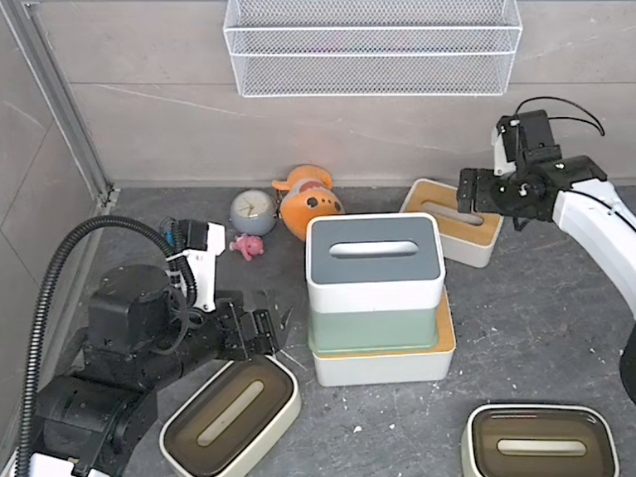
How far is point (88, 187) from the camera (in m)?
1.237
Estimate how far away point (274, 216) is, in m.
1.132
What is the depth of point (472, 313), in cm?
104.1
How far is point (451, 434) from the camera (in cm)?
90.5
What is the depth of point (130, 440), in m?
0.483
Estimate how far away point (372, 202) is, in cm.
121.1
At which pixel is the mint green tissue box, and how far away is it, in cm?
(333, 331), 86.0 cm
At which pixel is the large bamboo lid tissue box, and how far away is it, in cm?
(388, 366), 91.3 cm
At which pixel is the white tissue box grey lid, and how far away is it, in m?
(377, 260), 0.799 m
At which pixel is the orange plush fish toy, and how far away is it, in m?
(307, 193), 1.082 m
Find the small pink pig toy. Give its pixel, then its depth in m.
(250, 246), 1.101 m
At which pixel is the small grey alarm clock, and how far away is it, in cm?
(253, 211), 113.3 cm
